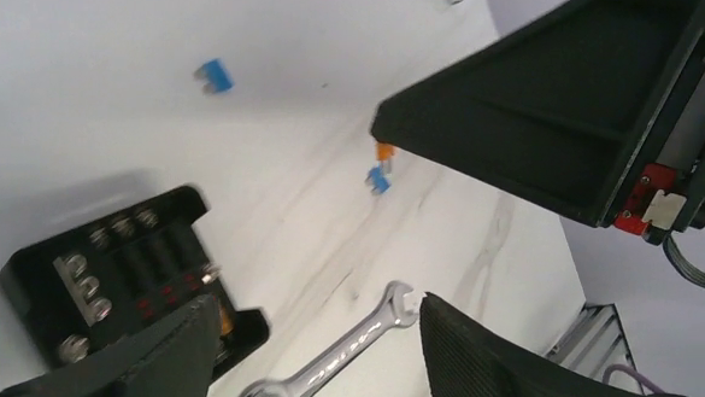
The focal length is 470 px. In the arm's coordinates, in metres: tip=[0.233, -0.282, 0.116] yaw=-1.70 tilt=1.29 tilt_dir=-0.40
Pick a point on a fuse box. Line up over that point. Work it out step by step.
Fuse box: at (115, 278)
Spot straight below the gripper: (152, 332)
Offset right in the image ≈ -0.030 m
Offset up in the image ≈ 0.018 m
Image right, in the arm's axes = (cos(yaw), sin(yaw)) = (cos(-1.70), sin(-1.70)) = (-0.129, -0.992)
Image up, in the arm's axes = (-sin(yaw), cos(yaw)) = (0.992, -0.129)
Move = offset right × image right + offset up × image up = -0.030 × (-0.129, -0.992) + 0.018 × (0.992, -0.129) = (0.022, 0.027) m
New position = tip + move = (0.233, -0.282) + (0.022, 0.027) = (0.255, -0.255) m
Distance to move = √(0.022² + 0.027²) = 0.035 m
Already lined up (within 0.02 m)? 0.035 ≥ 0.02, so no
